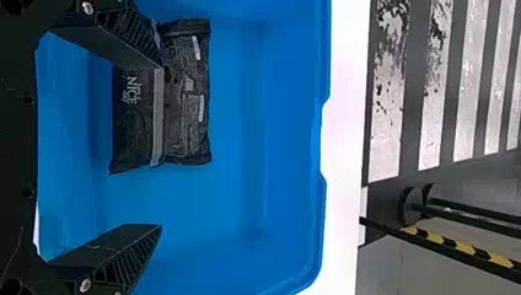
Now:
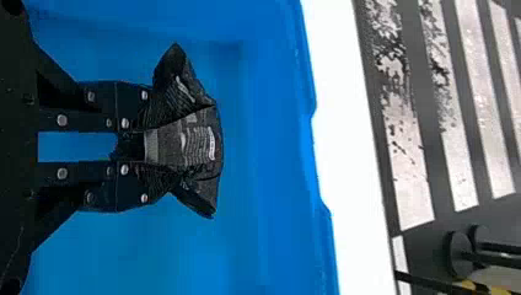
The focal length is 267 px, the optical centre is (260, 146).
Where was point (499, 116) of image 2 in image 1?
[479, 86]
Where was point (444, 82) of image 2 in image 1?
[438, 46]
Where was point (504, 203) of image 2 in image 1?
[459, 166]
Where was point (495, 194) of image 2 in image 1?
[454, 158]
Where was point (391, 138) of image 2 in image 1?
[376, 97]
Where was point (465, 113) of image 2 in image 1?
[449, 80]
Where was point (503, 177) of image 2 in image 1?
[465, 144]
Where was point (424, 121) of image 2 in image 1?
[410, 84]
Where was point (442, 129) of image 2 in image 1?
[425, 93]
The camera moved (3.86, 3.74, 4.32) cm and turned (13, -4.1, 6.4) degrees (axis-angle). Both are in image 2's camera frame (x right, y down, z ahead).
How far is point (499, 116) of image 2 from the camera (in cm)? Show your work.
Match in image 1: (479, 86)
Lens distortion: small
Without the rotation = (479, 86) rotated by (-13, 4.1, -6.4) degrees = (499, 120)
Disparity in y = 120 - 116 = 4 px, too small to triangulate
Depth ≈ 275.1 cm
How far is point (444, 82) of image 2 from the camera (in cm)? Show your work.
Match in image 1: (438, 46)
Lens distortion: small
Without the rotation = (438, 46) rotated by (-13, 4.1, -6.4) degrees = (445, 88)
Disparity in y = 88 - 82 = 6 px, too small to triangulate
Depth ≈ 219.7 cm
